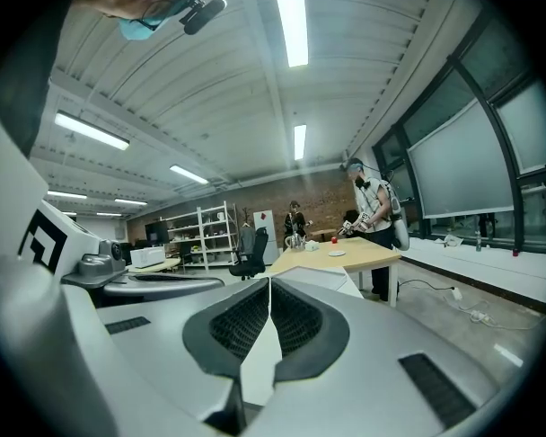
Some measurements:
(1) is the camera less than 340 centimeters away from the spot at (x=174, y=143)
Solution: Yes
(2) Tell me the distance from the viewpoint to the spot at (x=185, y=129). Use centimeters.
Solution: 177.1 centimeters
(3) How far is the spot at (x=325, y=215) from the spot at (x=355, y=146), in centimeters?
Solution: 205.7 centimeters
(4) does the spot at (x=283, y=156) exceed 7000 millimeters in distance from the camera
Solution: No
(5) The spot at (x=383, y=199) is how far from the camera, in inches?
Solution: 44.5 inches
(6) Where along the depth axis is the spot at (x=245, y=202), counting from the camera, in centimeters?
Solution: 430.3 centimeters
